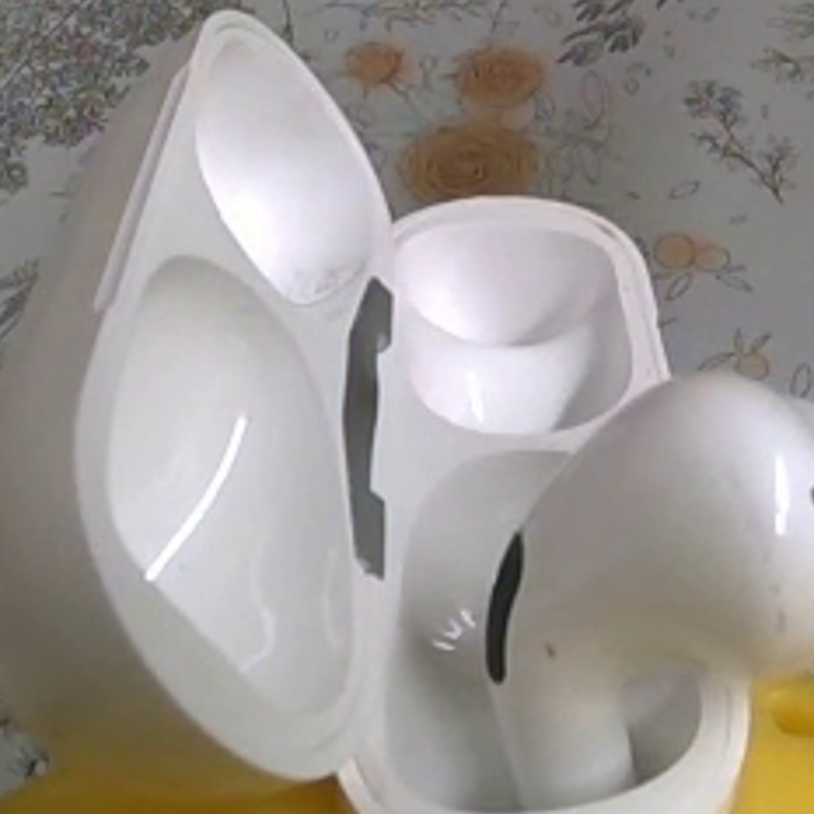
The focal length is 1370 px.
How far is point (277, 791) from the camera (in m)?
0.065
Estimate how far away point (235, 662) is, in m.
0.064
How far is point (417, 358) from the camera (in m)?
0.098
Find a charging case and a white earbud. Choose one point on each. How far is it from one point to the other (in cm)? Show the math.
Charging case: pixel (277, 420), depth ≈ 7.6 cm
White earbud: pixel (707, 536), depth ≈ 6.1 cm
Offset in the image plane ≈ 2.2 cm
Depth offset = 7.6 − 6.1 = 1.5 cm
Total distance = √(offset in the image plane² + depth offset²) = √(2.2² + 1.5²) = 2.7 cm
